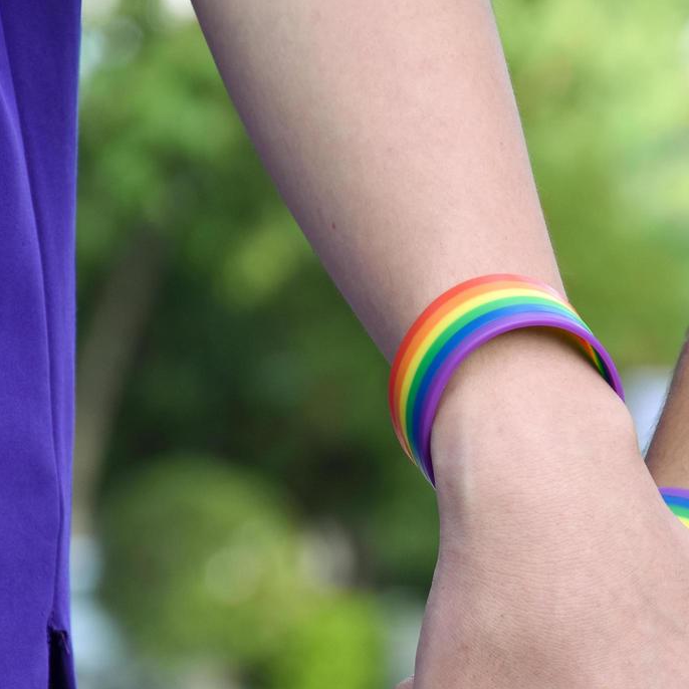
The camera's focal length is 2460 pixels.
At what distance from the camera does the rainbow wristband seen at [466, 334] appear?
about 0.734 m
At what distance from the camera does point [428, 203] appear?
about 0.746 m
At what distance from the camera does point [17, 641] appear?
about 0.674 m
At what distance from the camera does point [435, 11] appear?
about 0.753 m
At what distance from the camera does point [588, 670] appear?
about 0.711 m
